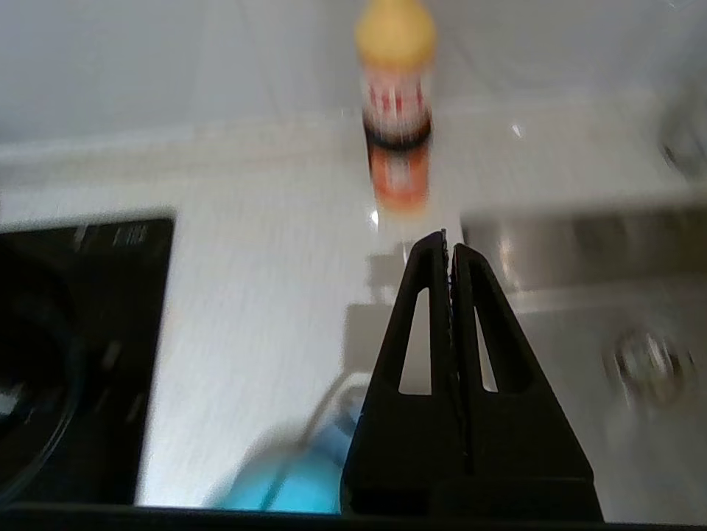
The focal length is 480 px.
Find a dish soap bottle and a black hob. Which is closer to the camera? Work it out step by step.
Dish soap bottle: pixel (395, 34), depth ≈ 31.9 cm
Black hob: pixel (41, 351), depth ≈ 42.3 cm
Compare the depths: 31.9 < 42.3
Answer: dish soap bottle
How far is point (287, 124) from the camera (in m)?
0.518
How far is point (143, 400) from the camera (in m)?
0.405
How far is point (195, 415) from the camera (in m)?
0.401
